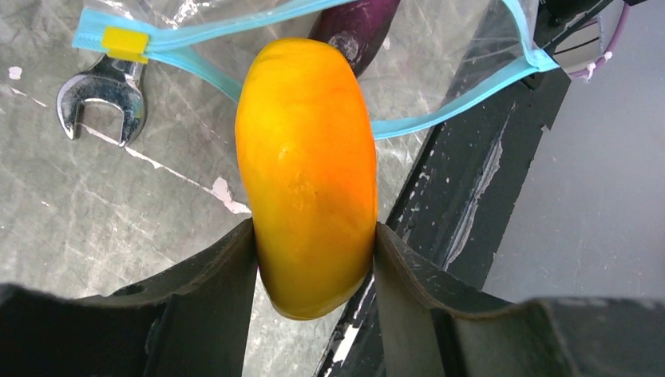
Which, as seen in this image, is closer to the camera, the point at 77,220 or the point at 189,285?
the point at 189,285

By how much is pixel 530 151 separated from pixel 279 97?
0.31 meters

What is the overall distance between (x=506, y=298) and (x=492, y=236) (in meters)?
0.07

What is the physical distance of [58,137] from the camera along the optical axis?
0.643ft

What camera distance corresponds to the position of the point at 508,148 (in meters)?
0.34

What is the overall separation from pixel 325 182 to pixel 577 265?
0.40 m

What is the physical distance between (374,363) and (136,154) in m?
0.24

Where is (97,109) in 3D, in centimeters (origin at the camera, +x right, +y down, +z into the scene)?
(-13.9, -4.7, 20.3)

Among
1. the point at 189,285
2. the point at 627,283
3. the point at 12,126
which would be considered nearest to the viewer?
the point at 189,285

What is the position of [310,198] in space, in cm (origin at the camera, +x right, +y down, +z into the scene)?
(-0.7, 0.3, 11.7)

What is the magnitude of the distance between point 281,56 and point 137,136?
0.13 m

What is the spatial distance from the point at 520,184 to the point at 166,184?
0.32 meters

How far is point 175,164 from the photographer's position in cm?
22.1

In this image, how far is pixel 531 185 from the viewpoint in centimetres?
35.1

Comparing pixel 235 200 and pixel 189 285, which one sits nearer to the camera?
pixel 189 285

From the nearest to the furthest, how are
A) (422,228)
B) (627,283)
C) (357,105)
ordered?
(357,105) → (422,228) → (627,283)

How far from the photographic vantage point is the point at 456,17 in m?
0.31

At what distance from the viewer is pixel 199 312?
80 mm

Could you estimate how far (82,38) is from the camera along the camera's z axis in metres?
0.13

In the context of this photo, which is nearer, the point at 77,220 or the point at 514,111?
the point at 77,220

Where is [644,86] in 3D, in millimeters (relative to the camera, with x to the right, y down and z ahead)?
(396, -129, 432)

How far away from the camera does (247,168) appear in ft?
0.41

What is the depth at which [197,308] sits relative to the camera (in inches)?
3.08
